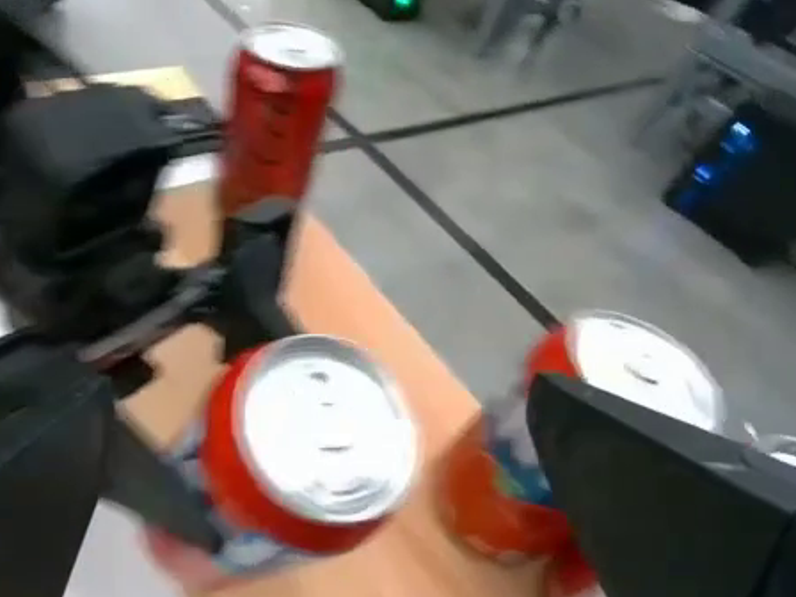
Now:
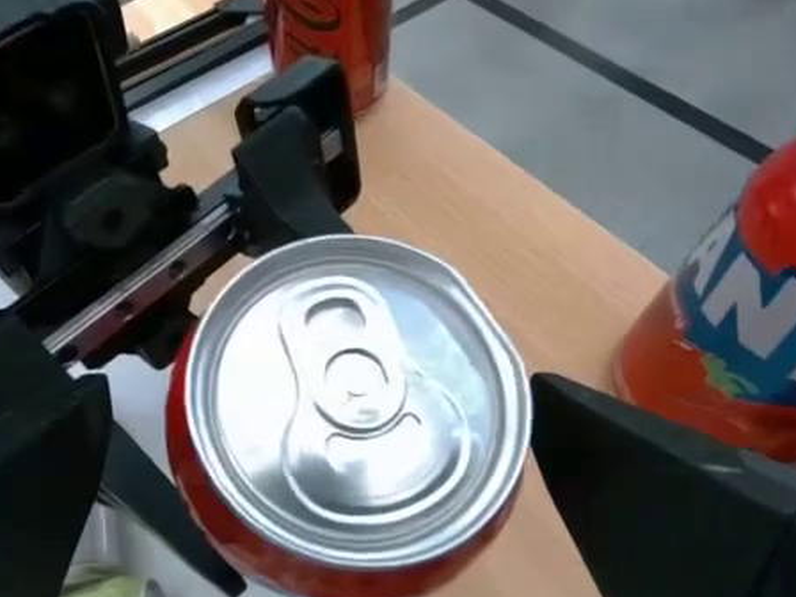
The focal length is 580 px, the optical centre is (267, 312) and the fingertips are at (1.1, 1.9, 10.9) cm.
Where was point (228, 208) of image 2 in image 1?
[203, 291]
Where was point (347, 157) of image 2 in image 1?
[279, 267]
